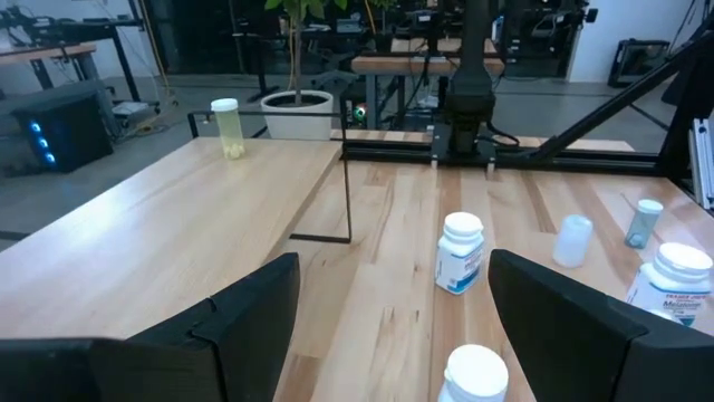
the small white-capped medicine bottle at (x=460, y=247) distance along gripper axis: 25.1 centimeters.
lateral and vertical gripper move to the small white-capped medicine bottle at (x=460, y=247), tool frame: 9.5 centimeters to the right / 11.8 centimeters down.
